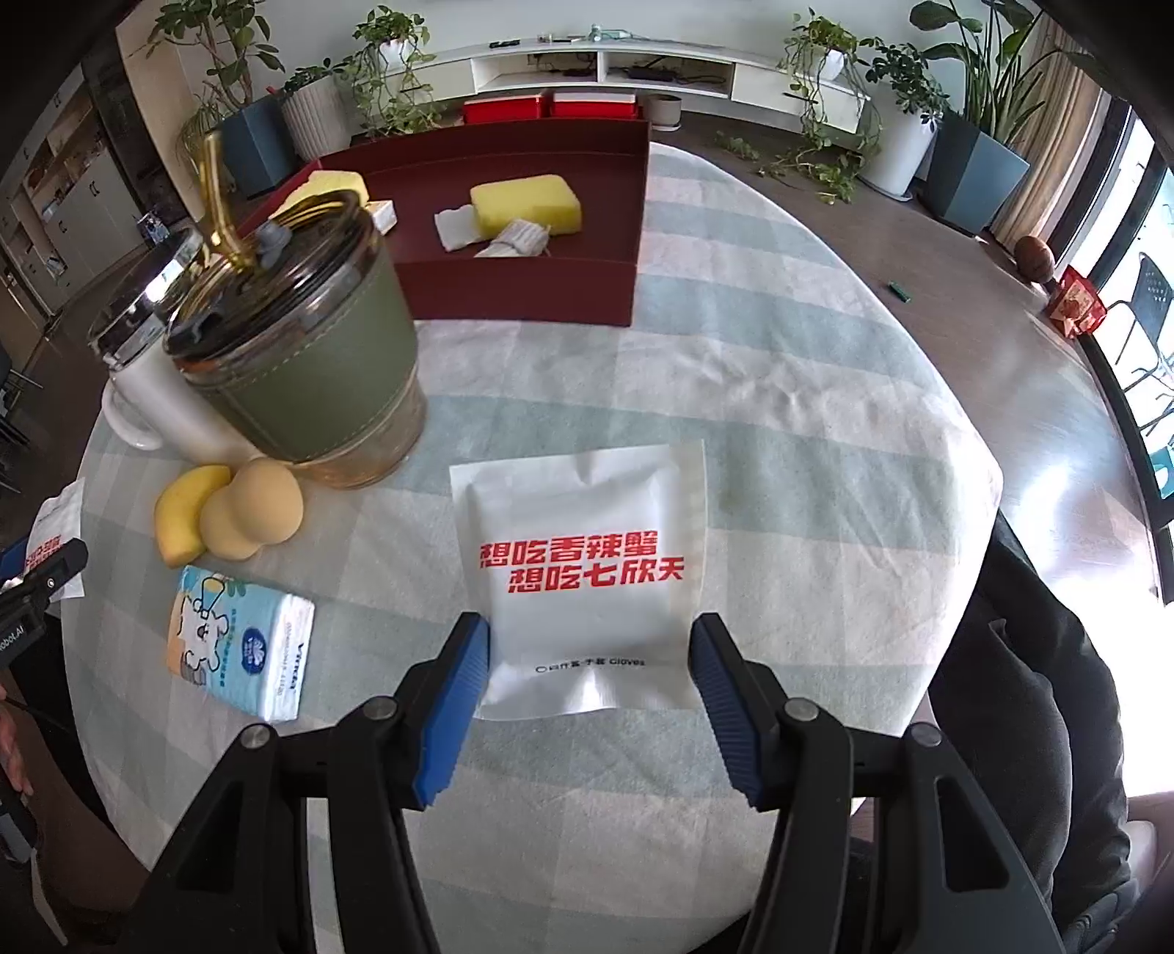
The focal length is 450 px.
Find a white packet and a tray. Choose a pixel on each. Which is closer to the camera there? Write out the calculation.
White packet: pixel (580, 551), depth ~ 12.6 cm
Tray: pixel (585, 282), depth ~ 19.7 cm
Depths: 12.6 < 19.7
Closer to the camera: white packet
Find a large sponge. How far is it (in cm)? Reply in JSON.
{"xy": [544, 200], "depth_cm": 23.8}
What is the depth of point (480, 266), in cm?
19.2
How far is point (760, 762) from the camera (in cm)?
6.6
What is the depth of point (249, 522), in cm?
15.0
